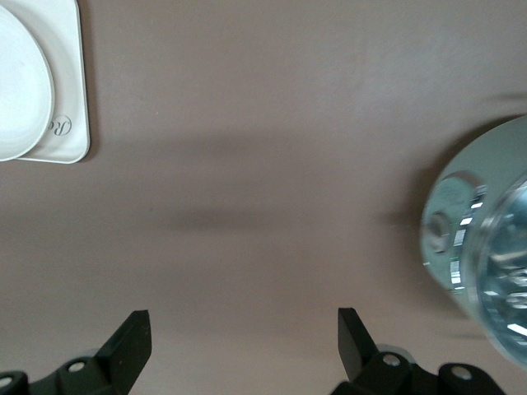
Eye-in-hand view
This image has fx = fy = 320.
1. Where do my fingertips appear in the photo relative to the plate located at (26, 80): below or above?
below
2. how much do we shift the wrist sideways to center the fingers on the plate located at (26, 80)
left: 29.6 centimeters
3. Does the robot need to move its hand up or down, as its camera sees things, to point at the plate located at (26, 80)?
up
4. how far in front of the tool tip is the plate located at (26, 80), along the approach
27.1 centimeters
